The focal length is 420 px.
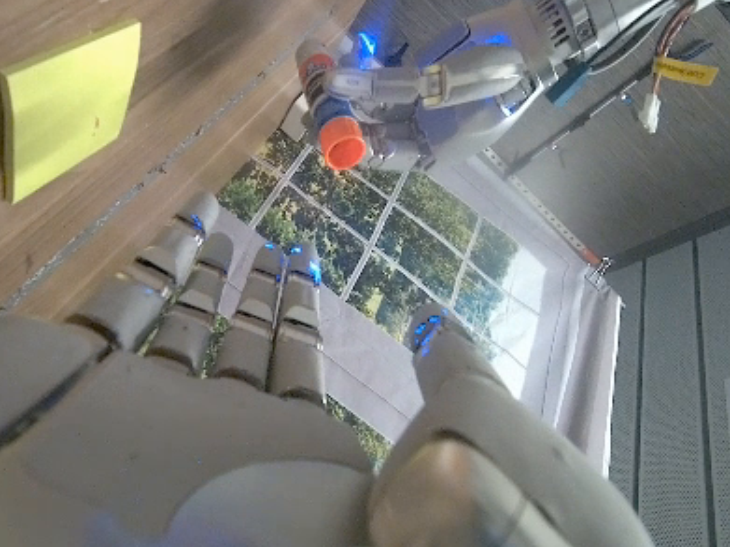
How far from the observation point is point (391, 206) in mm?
871

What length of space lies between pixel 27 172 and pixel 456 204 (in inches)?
34.63

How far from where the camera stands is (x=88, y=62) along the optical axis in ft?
0.571

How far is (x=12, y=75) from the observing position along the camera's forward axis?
0.140 metres

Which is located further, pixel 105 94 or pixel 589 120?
pixel 589 120

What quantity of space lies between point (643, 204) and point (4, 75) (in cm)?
246.7

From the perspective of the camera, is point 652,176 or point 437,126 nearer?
point 437,126

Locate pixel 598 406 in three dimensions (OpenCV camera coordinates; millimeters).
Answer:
(472, 256, 955)

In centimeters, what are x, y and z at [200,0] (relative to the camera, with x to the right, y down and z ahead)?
(-10.0, -15.1, 24.1)

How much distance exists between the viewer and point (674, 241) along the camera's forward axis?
2.239 meters

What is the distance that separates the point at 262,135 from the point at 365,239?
0.842 ft

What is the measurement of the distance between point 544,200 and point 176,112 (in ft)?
7.407

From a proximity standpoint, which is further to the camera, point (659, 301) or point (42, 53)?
point (659, 301)

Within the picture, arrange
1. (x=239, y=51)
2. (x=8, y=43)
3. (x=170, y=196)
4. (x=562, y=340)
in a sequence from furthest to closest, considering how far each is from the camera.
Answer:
(x=562, y=340) → (x=170, y=196) → (x=239, y=51) → (x=8, y=43)

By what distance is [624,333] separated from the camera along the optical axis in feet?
6.794

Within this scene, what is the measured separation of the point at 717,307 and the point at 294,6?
2.057 metres

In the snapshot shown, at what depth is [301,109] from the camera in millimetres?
754

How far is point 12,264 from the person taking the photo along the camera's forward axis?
22.5cm

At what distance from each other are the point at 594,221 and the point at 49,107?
2489 mm

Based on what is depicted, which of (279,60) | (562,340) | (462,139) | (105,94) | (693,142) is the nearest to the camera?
(105,94)

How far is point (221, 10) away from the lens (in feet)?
0.893

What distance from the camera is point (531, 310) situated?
96.7 centimetres

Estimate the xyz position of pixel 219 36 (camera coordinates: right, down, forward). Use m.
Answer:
(-0.108, -0.160, 0.296)
